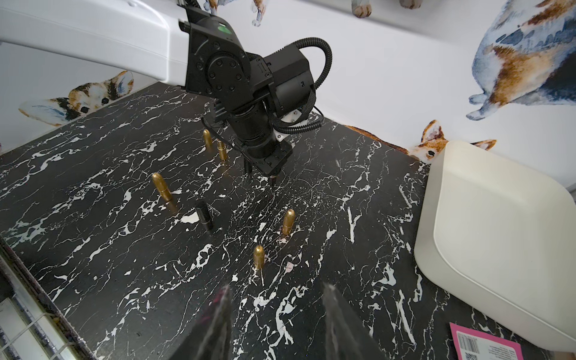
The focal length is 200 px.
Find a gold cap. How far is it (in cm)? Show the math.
Location: (159, 181)
Endpoints: (154, 172), (169, 200)
Span in the image = √((169 - 154)² + (200 - 172)²) = 32 px
Actual span ≈ 6.5 cm
Depth = focal length × actual span / span in the image = 200 × 6.5 / 32 = 40.6 cm
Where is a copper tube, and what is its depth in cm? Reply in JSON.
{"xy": [259, 250], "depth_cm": 31.2}
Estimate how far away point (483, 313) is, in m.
0.338
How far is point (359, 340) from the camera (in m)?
0.064
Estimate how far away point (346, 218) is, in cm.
43.6
